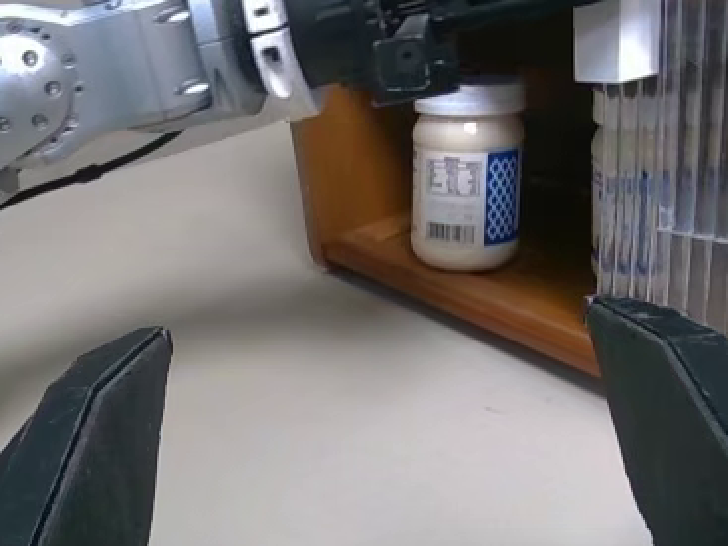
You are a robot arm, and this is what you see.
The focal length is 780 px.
**Question:** Give me a length estimate for the white bottle. No need to be exact. Use a full sentence.
**Answer:** Measured end to end, the white bottle is approximately 3 inches.

**Question:** Does the white bottle stretch wider than 3 inches? Yes or no?
**Answer:** No.

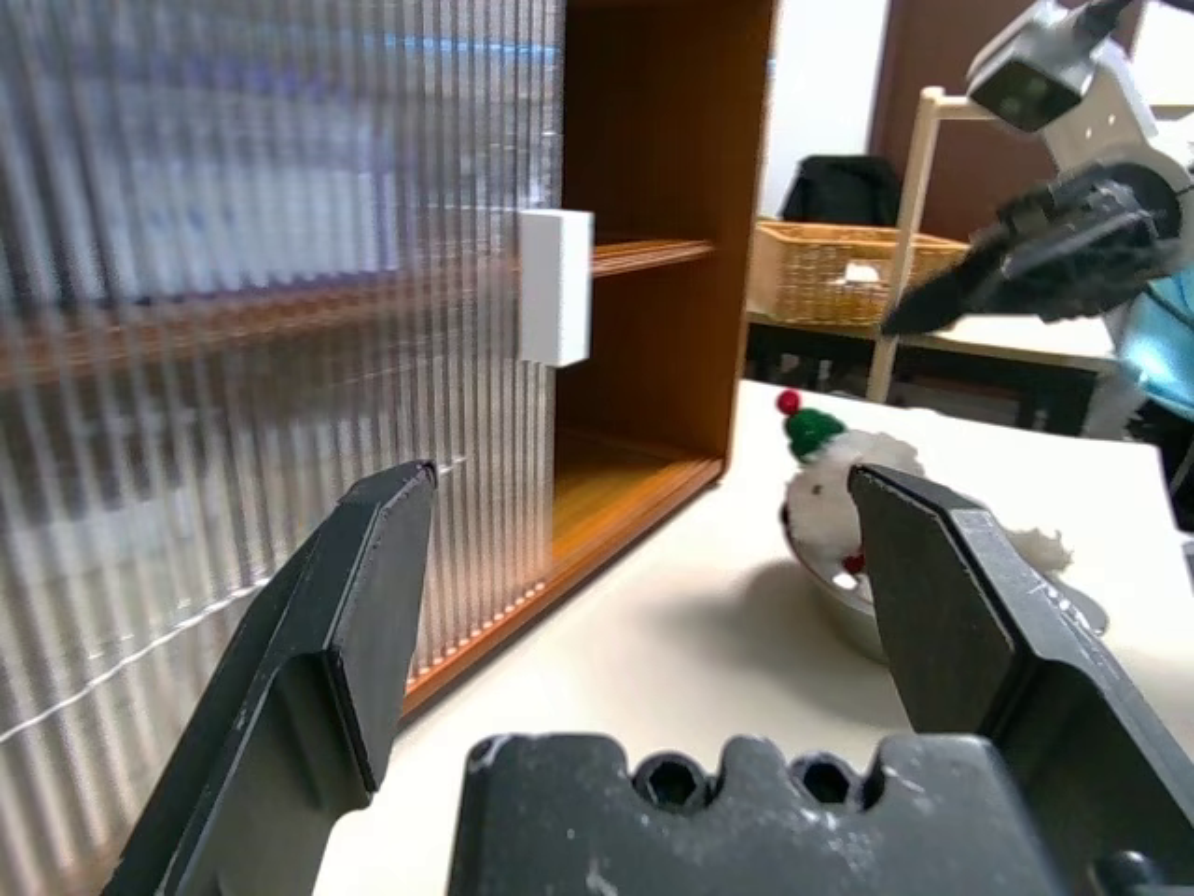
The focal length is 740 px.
**Question:** Does the white door handle stretch wider than 0.56 inches? Yes or no?
**Answer:** Yes.

